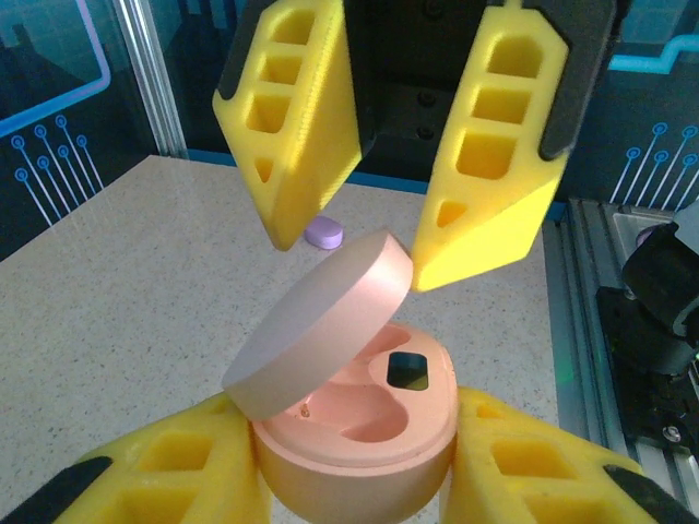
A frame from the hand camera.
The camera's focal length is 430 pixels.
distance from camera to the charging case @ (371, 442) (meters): 0.069
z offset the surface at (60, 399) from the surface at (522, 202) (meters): 0.325
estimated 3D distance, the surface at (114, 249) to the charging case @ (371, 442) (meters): 0.615
